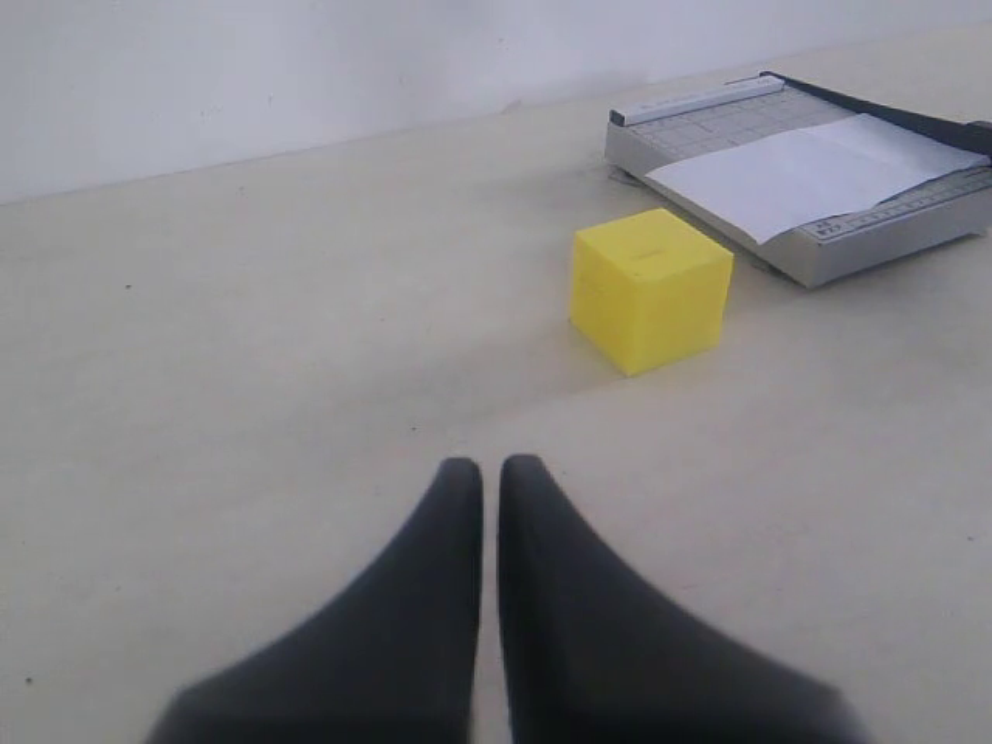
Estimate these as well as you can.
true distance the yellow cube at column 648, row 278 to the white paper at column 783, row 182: 19.1 centimeters
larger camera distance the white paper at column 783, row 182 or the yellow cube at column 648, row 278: the white paper
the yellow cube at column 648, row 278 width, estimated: 9.0 centimeters
